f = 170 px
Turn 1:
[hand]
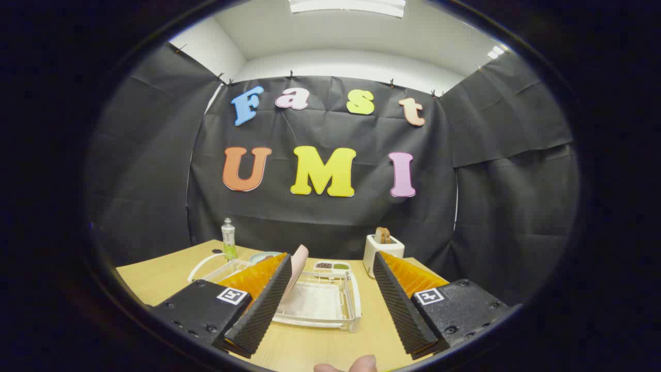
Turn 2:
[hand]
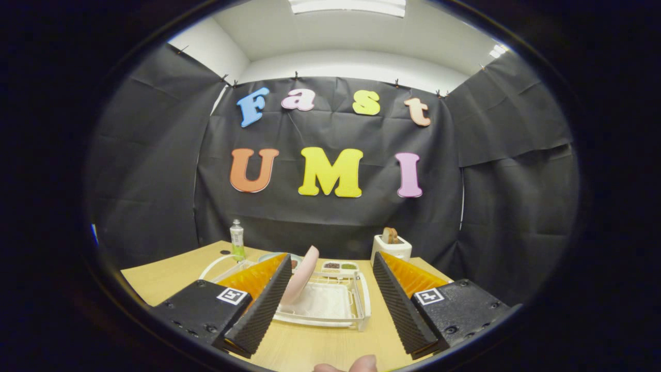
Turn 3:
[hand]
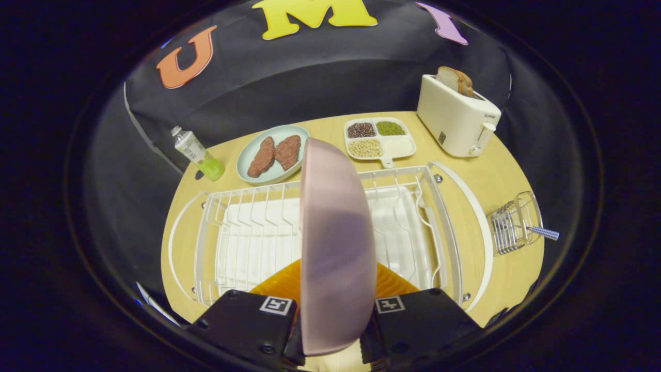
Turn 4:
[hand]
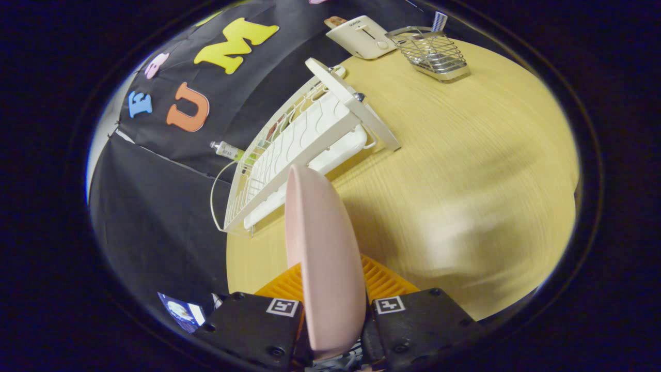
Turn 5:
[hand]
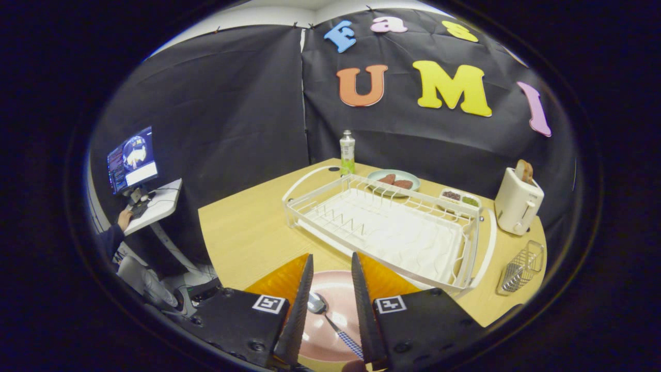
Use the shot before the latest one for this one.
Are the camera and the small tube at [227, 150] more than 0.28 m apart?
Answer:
Yes.
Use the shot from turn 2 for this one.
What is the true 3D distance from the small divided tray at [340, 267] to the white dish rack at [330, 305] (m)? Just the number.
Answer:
0.309
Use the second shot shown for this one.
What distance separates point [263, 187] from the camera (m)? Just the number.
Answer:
0.870
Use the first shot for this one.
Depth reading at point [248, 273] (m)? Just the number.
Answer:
0.088
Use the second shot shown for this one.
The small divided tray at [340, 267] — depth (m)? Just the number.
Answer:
0.650
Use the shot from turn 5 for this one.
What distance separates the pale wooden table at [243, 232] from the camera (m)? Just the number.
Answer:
0.369
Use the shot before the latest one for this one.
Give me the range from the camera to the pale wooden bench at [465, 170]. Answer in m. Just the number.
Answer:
0.105
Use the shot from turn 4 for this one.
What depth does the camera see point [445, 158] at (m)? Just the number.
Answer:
0.122
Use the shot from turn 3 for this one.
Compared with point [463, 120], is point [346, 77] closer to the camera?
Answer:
No.
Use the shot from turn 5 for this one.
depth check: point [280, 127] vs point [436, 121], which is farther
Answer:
point [280, 127]
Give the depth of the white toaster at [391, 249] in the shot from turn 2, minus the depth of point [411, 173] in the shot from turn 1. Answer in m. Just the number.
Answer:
-0.364
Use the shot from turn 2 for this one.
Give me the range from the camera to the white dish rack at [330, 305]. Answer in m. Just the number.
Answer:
0.344
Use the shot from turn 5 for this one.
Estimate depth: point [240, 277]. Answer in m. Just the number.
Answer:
0.235
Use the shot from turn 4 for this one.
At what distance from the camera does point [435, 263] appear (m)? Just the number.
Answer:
0.098
